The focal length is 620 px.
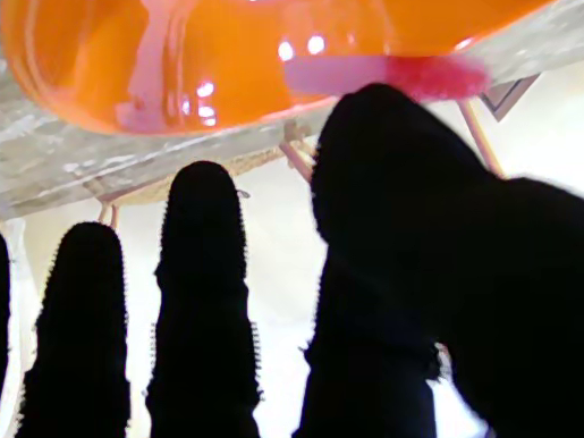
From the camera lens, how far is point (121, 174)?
1.205 feet

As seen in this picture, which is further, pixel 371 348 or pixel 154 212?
pixel 154 212

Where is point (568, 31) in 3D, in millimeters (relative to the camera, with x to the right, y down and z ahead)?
(175, -122, 440)

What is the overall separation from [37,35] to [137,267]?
304mm

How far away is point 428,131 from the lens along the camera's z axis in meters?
0.09

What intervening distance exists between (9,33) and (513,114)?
0.54m

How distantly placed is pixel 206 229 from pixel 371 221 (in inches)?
2.15

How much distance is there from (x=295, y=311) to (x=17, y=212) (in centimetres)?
18.8

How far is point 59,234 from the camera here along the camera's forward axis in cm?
38.1

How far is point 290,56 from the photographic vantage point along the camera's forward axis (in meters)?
0.17

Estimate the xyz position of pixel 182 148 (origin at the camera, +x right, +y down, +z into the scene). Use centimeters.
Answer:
(-6.6, -4.3, 36.5)

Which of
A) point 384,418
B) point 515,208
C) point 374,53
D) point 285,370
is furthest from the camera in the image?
point 285,370

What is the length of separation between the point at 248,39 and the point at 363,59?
0.03m

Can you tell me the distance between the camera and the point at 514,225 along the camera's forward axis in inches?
2.76

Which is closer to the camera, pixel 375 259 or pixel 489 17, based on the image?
pixel 375 259

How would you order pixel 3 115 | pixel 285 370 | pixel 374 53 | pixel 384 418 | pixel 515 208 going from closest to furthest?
pixel 515 208 < pixel 384 418 < pixel 374 53 < pixel 3 115 < pixel 285 370

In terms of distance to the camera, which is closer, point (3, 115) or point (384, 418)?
point (384, 418)

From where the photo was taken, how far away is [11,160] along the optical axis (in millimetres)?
274

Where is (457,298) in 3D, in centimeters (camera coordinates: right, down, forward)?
(1.7, 0.9, 7.1)

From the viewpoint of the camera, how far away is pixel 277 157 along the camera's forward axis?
18.10 inches

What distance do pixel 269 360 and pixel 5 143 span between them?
8.44 inches

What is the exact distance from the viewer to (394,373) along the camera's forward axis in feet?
0.37

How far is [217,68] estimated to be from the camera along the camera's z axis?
0.16 metres
